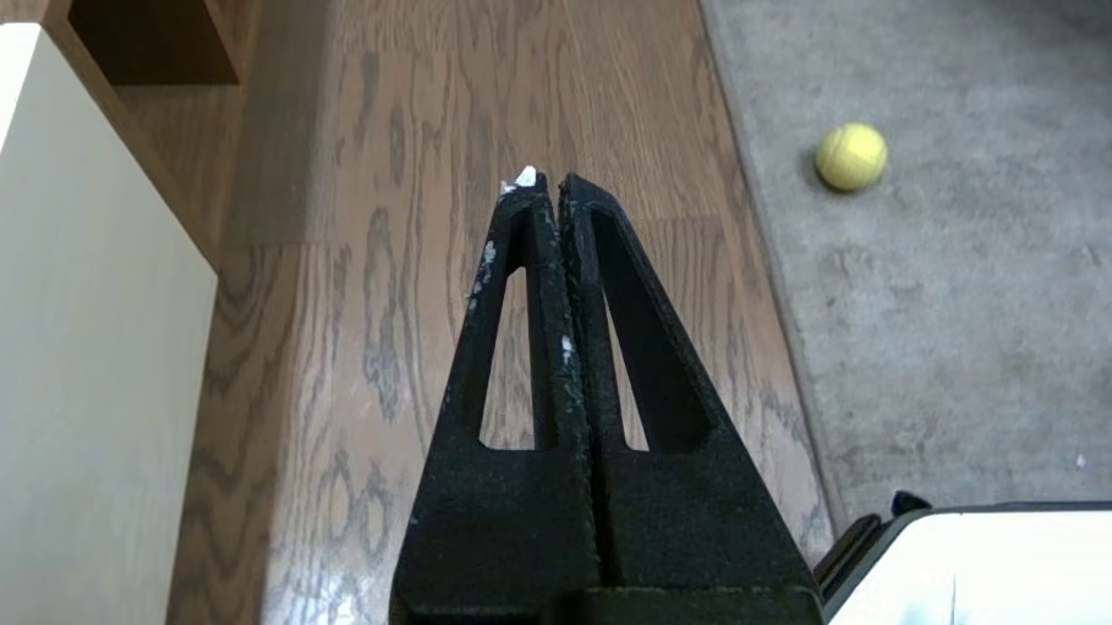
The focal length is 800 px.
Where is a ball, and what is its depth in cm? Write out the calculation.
Location: (853, 151)
Edges: (826, 182), (876, 132)
Size in the image = √((876 − 826)² + (182 − 132)²) = 71 px
True size ≈ 6.6 cm
Distance from the camera = focal length × true size ÷ size in the image = 800 × 6.6 ÷ 71 = 74.4 cm
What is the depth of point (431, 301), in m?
0.761
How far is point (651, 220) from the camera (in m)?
0.796
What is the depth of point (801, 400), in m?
0.710
